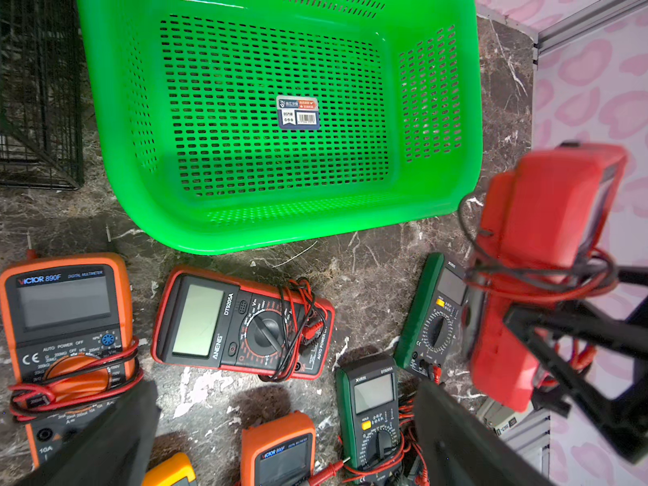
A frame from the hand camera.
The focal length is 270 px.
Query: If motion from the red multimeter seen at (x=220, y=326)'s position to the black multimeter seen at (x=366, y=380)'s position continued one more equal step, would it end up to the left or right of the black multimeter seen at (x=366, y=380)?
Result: right
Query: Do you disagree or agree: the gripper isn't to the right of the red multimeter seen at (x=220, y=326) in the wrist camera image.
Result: disagree
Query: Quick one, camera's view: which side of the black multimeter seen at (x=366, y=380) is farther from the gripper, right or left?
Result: right
